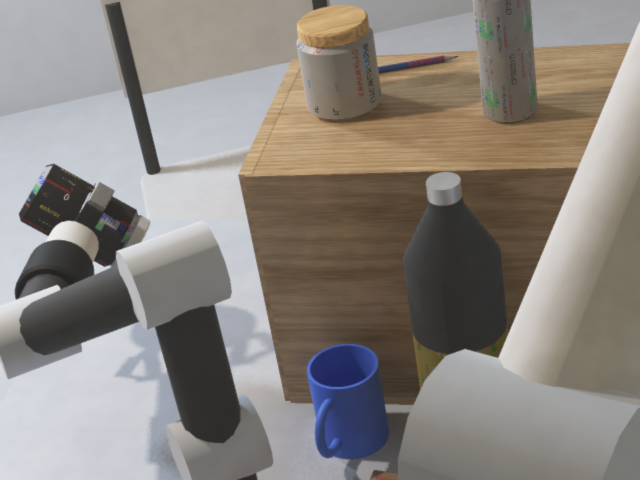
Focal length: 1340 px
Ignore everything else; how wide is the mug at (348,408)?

roughly 0.07 m

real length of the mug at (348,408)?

roughly 0.11 m

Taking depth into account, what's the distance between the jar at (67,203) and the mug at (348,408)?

roughly 0.38 m

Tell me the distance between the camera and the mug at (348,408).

roughly 1.31 m

